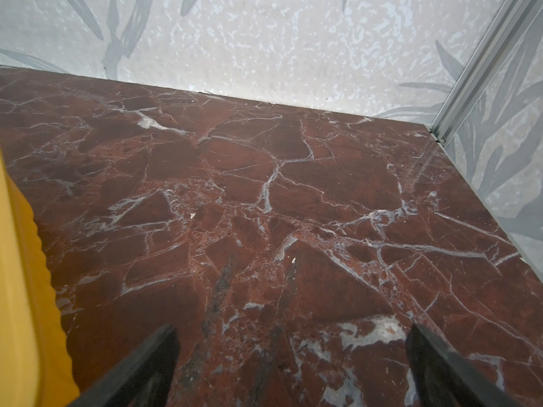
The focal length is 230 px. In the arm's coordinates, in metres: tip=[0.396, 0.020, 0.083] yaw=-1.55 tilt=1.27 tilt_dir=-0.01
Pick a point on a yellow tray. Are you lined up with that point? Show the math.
Yellow tray: at (20, 361)
Going straight down, the gripper lands at: (272, 379)
Offset right in the picture ≈ -0.098 m
Offset up in the picture ≈ -0.010 m (as if seen from straight overhead; perspective puts the point's pixel above the landing spot)
Picture right, in the arm's axes = (cos(yaw), sin(yaw)) = (cos(-1.55), sin(-1.55)) = (0.021, -1.000)
Picture up, in the arm's axes = (-sin(yaw), cos(yaw)) = (1.000, 0.021)
Move = offset right × picture right + offset up × picture up = -0.098 × (0.021, -1.000) + (-0.010) × (1.000, 0.021) = (-0.012, 0.098) m
Goal = tip + move = (0.396, 0.020) + (-0.012, 0.098) = (0.384, 0.118) m
Distance to move = √((-0.012)² + 0.098²) = 0.099 m
Lined up (within 0.02 m)? 0.099 ≥ 0.02, so no
